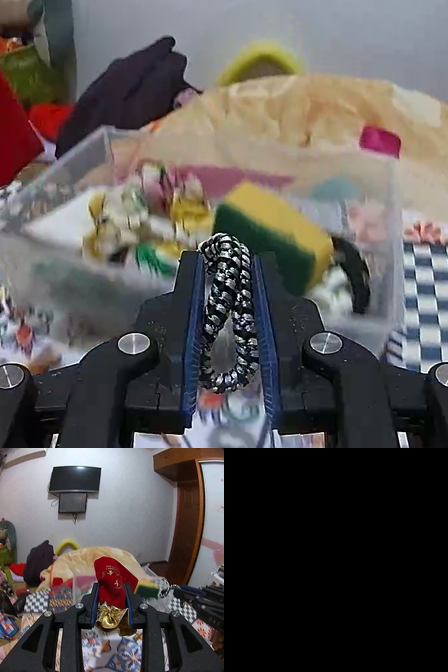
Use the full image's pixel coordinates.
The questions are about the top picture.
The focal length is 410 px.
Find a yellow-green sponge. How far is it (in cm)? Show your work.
Pixel: (273, 225)
Edges: (225, 197), (324, 274)
Size in the image = √((324 - 225)² + (274 - 197)²) = 125 px
True size ≈ 6.7 cm
Distance from the camera = focal length × true size / size in the image = 410 × 6.7 / 125 = 22.0 cm
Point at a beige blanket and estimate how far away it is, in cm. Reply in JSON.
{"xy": [334, 119], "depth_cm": 79.6}
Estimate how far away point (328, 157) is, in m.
0.304
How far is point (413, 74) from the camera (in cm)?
146.6
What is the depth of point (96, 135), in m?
0.347
